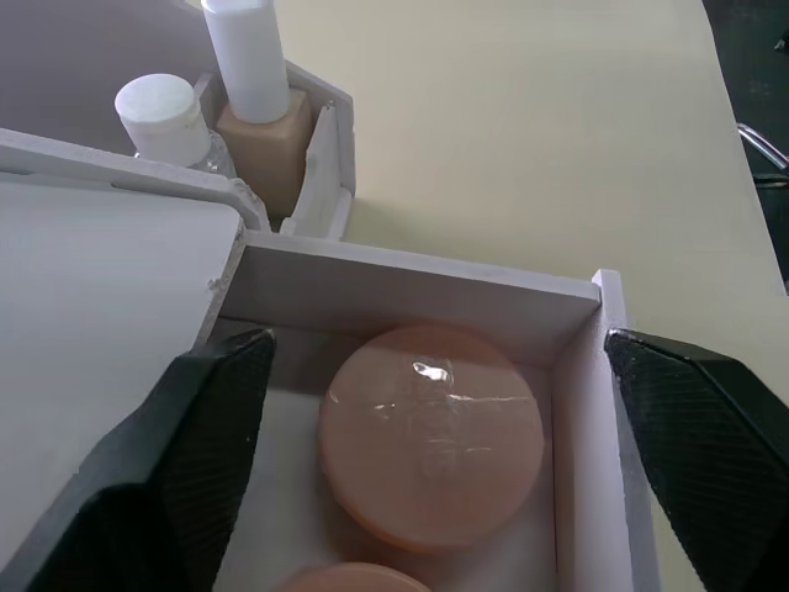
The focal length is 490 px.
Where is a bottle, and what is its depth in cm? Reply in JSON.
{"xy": [157, 107], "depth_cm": 14.2}
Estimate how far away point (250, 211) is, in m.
0.118
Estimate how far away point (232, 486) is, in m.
0.076
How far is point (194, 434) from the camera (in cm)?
6.3
